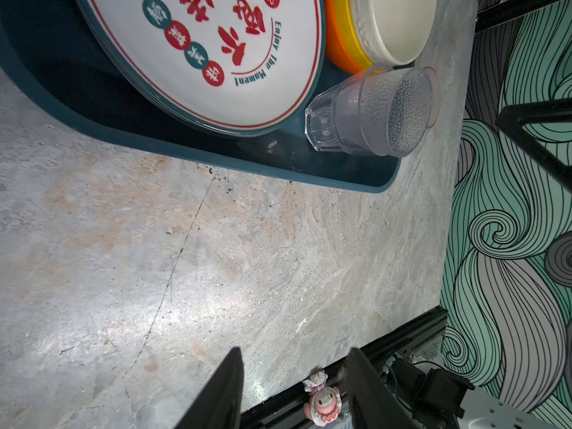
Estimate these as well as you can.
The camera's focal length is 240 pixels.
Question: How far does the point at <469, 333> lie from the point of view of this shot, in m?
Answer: It's about 0.637 m away.

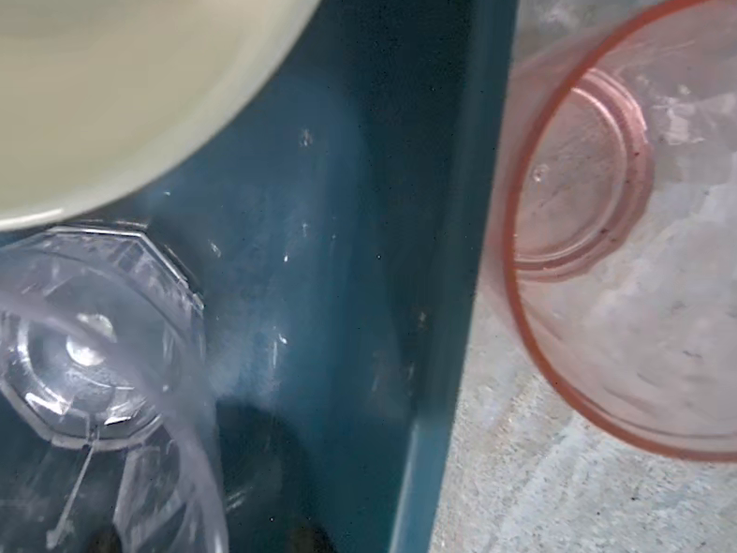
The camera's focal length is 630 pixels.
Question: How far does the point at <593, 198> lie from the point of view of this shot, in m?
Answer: It's about 0.196 m away.

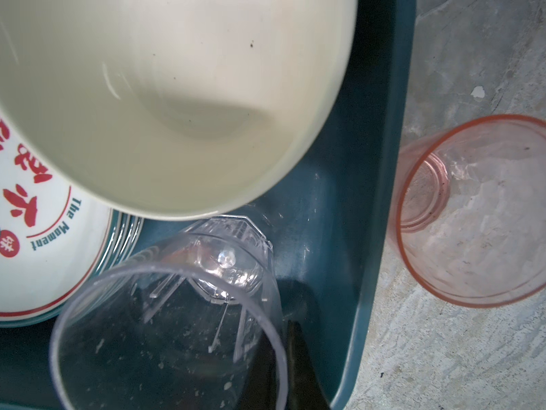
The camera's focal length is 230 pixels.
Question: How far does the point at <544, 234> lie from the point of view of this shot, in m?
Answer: It's about 0.089 m away.

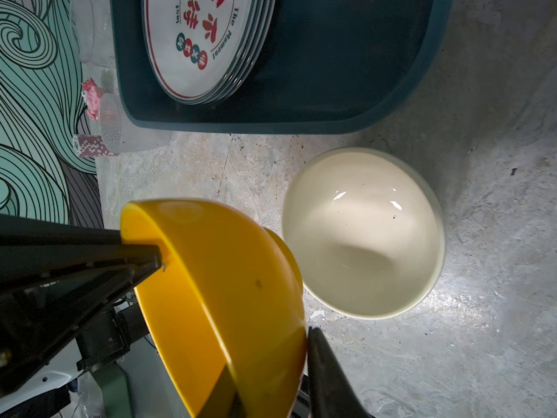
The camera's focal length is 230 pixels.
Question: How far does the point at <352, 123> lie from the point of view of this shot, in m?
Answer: It's about 0.140 m away.

